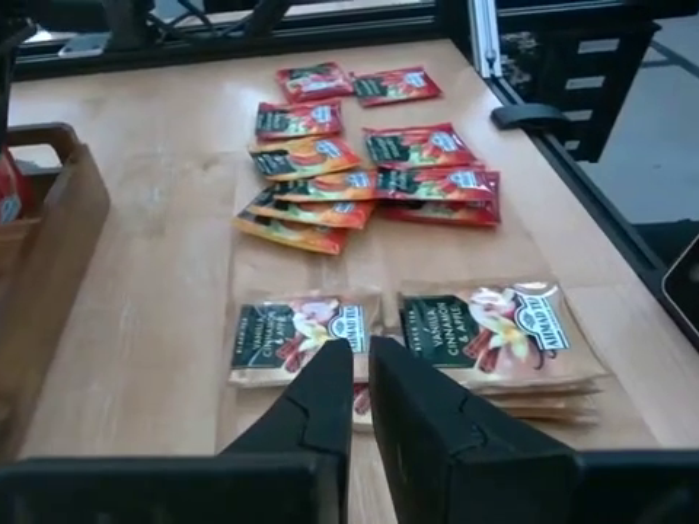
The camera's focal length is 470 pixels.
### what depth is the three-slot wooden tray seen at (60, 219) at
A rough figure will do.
roughly 10 in

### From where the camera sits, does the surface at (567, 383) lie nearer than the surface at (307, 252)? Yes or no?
yes

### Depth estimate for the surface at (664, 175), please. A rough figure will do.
roughly 69 in

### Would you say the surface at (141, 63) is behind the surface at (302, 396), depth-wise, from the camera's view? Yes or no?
yes

